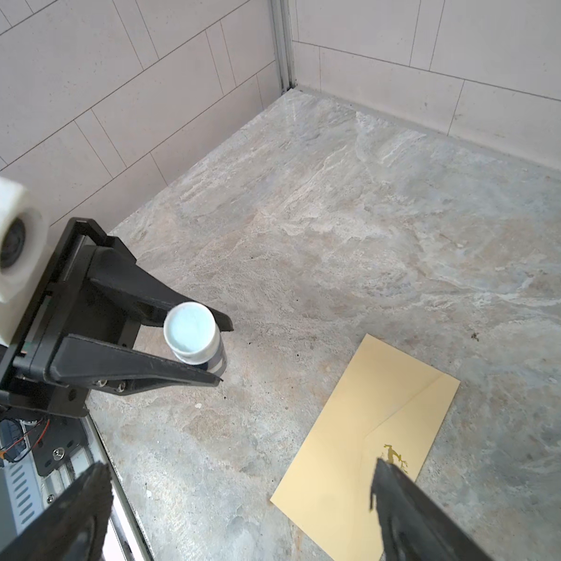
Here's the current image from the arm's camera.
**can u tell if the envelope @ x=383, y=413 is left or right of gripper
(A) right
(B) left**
A

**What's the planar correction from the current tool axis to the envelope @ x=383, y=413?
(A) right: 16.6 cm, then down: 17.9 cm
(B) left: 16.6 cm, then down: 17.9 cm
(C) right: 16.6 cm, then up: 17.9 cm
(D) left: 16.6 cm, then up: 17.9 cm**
A

